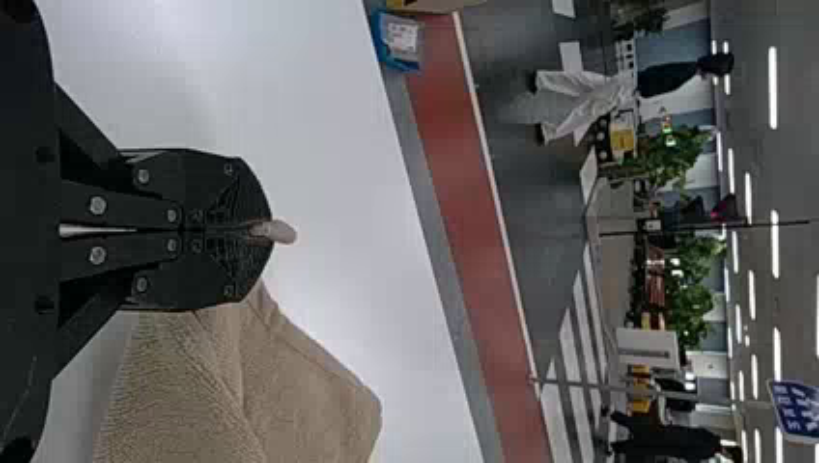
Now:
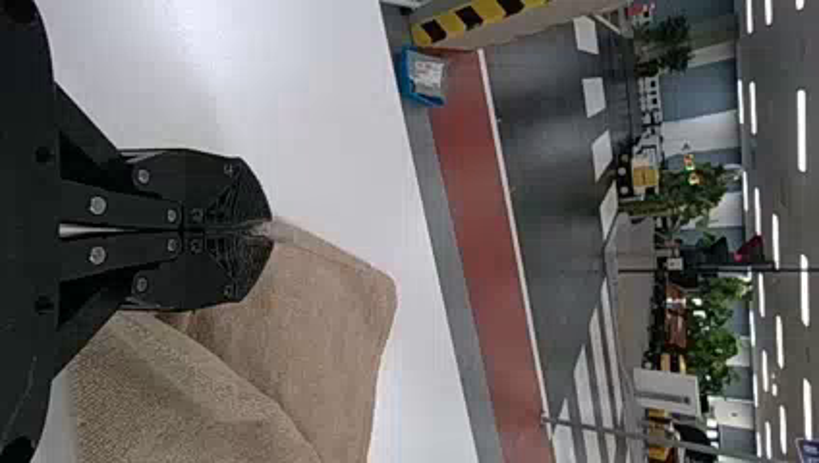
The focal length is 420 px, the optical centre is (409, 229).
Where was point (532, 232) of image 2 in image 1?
[514, 198]
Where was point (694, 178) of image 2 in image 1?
[671, 140]
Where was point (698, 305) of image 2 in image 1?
[676, 265]
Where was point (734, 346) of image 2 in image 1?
[710, 301]
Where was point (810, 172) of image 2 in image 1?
[781, 129]
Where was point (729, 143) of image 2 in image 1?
[704, 105]
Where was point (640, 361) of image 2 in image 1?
[622, 321]
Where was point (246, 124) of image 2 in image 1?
[206, 50]
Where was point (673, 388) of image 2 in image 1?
[653, 345]
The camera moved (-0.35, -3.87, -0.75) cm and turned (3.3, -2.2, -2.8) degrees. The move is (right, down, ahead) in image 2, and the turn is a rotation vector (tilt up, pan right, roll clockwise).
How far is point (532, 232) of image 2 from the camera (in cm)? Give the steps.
Match in image 1: (514, 198)
Lens distortion: small
Without the rotation = (514, 198) rotated by (-3.3, 2.2, 2.8) degrees = (532, 228)
Shift in y = 228 - 232 = -4 px, too small to triangulate
Estimated depth ≈ 347.9 cm
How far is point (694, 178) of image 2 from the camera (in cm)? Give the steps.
Match in image 1: (671, 140)
Lens distortion: small
Without the rotation = (671, 140) rotated by (-3.3, 2.2, 2.8) degrees = (695, 177)
Shift in x = 695 - 694 = 1 px, too small to triangulate
Estimated depth ≈ 770.3 cm
